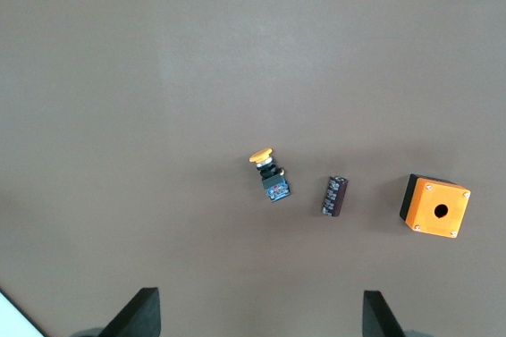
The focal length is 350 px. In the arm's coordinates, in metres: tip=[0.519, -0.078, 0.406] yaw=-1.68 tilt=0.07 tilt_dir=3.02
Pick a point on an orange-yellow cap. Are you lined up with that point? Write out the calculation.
Orange-yellow cap: at (264, 154)
Where the gripper would land: (278, 163)
Offset right in the image ≈ -0.021 m
Offset up in the image ≈ 0.019 m
Image right, in the arm's axes = (cos(yaw), sin(yaw)) = (cos(-1.68), sin(-1.68)) = (-0.109, -0.994)
Image up, in the arm's axes = (-sin(yaw), cos(yaw)) = (0.994, -0.109)
Move = offset right × image right + offset up × image up = -0.021 × (-0.109, -0.994) + 0.019 × (0.994, -0.109) = (0.021, 0.019) m
New position = tip + move = (0.519, -0.078) + (0.021, 0.019) = (0.540, -0.059) m
Distance to move = √(0.021² + 0.019²) = 0.028 m
Lined up (within 0.02 m)? 0.028 ≥ 0.02, so no
